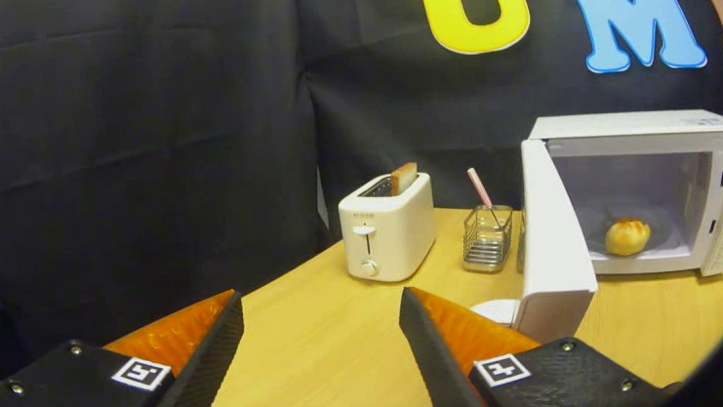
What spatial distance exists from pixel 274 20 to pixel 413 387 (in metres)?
1.09

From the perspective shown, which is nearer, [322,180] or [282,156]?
[282,156]

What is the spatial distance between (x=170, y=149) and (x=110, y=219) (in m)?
0.25

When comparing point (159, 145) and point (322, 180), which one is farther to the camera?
point (322, 180)

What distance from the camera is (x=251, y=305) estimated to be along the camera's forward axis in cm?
50.3

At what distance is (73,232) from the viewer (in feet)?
1.70

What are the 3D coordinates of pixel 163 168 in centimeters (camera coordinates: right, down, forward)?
(-48.8, -9.0, 67.9)

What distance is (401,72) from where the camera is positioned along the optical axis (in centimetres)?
81.7

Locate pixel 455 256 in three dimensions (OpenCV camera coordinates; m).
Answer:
(0.181, 0.118, 0.592)

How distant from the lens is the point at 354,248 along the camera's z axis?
1.744 feet

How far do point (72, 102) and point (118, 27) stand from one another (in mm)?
249

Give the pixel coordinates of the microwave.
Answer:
(651, 191)

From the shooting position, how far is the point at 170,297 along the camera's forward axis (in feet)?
2.38

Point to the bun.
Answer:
(627,235)

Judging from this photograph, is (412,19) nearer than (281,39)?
Yes

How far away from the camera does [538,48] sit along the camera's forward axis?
0.58 m

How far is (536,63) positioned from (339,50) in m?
0.60

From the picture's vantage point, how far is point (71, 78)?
446 millimetres

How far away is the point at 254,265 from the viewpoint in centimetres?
91.4
